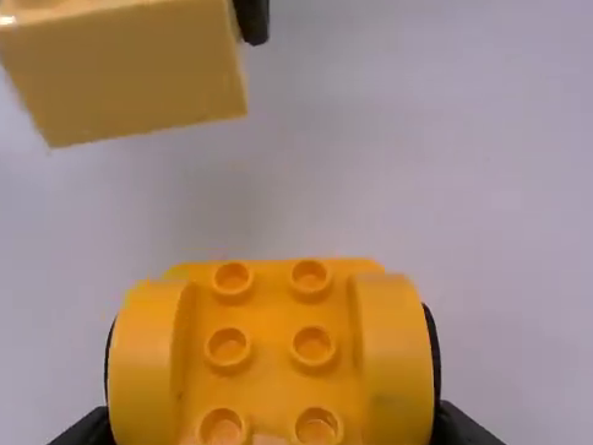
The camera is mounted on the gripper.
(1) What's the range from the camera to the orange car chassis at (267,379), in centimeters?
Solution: Depth: 8.3 cm.
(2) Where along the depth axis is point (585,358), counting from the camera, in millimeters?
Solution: Approximately 111 mm.
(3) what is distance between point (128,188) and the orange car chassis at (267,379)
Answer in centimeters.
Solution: Estimated: 9.6 cm.
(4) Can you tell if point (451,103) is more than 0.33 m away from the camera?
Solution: No
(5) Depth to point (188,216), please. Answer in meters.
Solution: I'd say 0.146 m.
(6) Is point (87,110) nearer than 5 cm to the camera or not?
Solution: No
